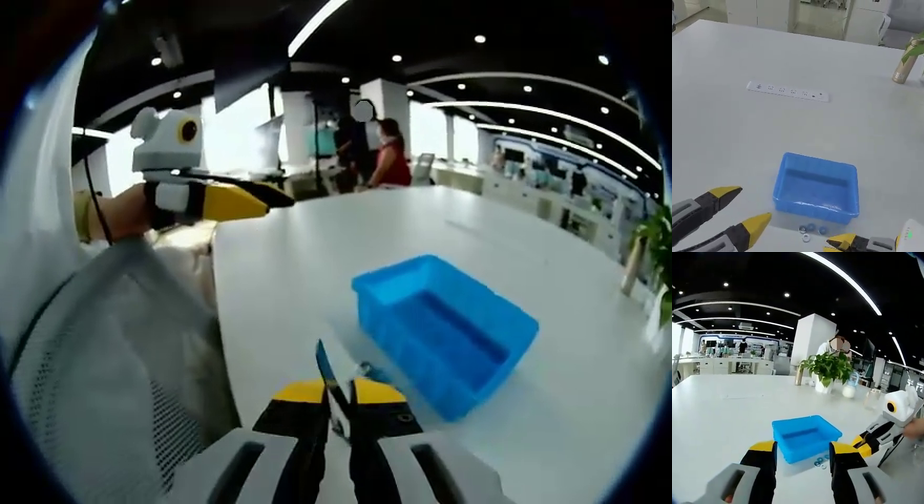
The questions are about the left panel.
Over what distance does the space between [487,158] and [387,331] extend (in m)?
6.99

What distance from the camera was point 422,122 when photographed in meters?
4.04

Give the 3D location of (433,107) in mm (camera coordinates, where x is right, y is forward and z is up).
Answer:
(2264, 3921, 3849)

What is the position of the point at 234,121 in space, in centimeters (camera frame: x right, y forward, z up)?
(-183.2, 296.3, 259.6)

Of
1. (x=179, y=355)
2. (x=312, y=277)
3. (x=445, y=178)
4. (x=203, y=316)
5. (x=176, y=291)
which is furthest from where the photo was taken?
(x=445, y=178)

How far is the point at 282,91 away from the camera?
3.10 meters

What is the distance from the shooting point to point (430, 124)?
410.3 cm

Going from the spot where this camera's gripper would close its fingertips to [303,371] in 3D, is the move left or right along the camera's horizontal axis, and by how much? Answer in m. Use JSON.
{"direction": "left", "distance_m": 0.038}

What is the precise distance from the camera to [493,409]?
134 millimetres

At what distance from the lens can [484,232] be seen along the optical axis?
490 mm

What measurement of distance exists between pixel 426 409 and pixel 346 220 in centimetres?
49.1

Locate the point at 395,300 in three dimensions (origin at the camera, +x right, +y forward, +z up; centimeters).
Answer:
(7.0, 26.9, -3.8)

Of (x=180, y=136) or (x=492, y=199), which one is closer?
(x=180, y=136)

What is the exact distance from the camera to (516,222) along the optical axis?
57.8 cm

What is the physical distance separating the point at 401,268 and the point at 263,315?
180 mm

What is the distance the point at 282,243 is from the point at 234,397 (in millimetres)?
341

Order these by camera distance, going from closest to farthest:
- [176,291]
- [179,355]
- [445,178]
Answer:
[179,355]
[176,291]
[445,178]

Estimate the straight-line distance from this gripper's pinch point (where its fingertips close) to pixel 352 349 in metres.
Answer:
0.10

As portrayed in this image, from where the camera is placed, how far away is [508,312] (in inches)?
7.16

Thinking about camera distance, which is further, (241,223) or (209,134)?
(209,134)

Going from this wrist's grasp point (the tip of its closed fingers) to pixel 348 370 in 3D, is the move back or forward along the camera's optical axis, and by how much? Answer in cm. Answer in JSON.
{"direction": "forward", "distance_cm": 6.9}

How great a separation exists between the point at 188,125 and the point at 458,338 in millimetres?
360

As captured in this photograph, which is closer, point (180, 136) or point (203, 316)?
point (180, 136)

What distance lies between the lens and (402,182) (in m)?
1.73

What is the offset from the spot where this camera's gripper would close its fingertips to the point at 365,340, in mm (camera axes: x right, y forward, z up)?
(23, 102, -15)

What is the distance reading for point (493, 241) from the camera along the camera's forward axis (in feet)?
1.44

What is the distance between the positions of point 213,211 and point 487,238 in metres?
0.56
